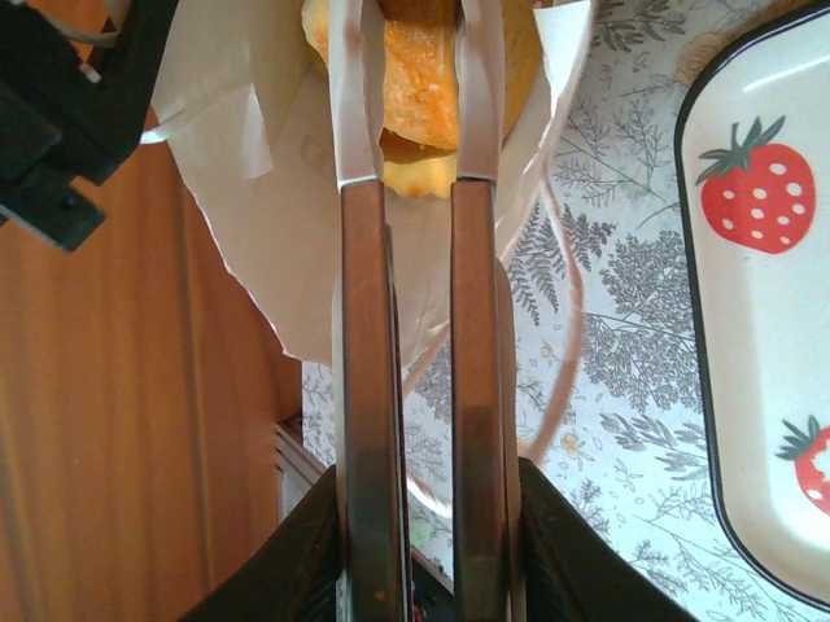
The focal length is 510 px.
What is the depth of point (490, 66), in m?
0.087
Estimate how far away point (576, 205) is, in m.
0.323
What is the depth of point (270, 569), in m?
0.062
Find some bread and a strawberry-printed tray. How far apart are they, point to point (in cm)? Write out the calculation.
Bread: pixel (419, 80), depth ≈ 12.7 cm
Strawberry-printed tray: pixel (754, 126), depth ≈ 23.7 cm
Offset in the image plane ≈ 16.2 cm
Depth offset = 23.7 - 12.7 = 11.0 cm
Straight-line distance = √(offset in the image plane² + depth offset²) = √(16.2² + 11.0²) = 19.6 cm
